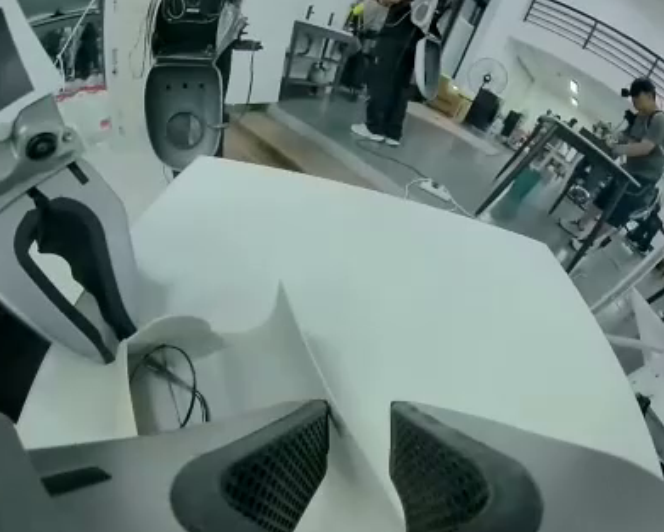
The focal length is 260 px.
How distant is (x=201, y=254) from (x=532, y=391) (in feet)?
1.08

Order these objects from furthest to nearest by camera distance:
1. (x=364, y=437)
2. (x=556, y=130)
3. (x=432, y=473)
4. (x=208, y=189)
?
(x=556, y=130), (x=208, y=189), (x=364, y=437), (x=432, y=473)

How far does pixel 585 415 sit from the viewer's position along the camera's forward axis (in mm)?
165

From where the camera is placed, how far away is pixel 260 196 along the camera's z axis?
0.960 ft

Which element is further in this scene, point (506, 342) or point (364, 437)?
point (506, 342)

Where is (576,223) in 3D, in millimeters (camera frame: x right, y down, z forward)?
(2203, -419, 1743)

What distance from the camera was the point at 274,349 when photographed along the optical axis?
0.18 meters

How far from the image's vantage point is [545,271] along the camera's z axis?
0.33 meters

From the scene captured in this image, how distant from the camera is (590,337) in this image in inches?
9.66

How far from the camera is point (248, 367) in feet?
0.53

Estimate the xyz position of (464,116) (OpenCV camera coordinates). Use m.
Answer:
(2.485, -2.933, 4.220)

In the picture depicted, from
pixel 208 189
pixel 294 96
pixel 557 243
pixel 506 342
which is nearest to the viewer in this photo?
pixel 506 342

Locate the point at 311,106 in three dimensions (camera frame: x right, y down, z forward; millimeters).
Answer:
(-233, -1631, 2429)

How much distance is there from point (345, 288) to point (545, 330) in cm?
24.7

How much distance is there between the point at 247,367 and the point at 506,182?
5.468 ft

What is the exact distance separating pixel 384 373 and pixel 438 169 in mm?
2123

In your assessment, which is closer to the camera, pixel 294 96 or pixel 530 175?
pixel 530 175

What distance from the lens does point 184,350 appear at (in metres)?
0.15

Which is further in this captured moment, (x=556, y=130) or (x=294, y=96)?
(x=294, y=96)

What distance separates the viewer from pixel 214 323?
17.9cm

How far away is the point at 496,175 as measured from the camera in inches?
86.04

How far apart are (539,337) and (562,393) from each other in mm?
69

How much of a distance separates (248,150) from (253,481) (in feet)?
6.06
